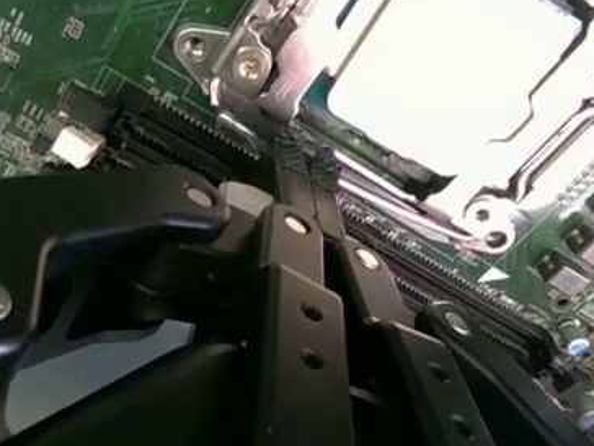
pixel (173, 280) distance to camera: 107 mm
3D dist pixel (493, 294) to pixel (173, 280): 112 mm
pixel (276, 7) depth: 137 mm
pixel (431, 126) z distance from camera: 151 mm
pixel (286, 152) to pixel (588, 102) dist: 71 mm
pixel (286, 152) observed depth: 152 mm
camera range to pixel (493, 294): 189 mm
